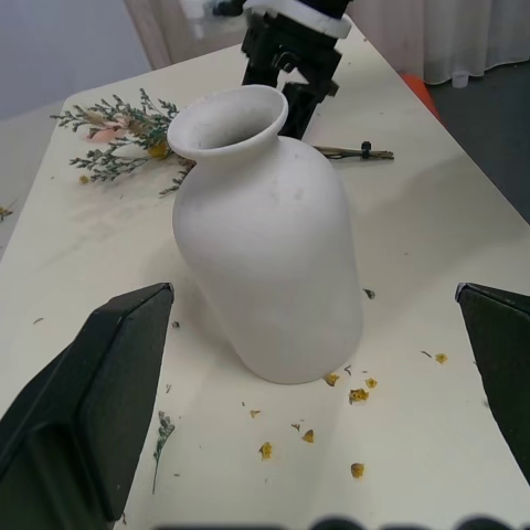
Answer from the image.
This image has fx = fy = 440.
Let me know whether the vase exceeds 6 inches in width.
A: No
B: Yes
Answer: A
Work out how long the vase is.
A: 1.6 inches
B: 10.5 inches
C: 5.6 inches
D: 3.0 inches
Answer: C
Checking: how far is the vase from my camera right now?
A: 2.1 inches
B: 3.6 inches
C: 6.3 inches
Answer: C
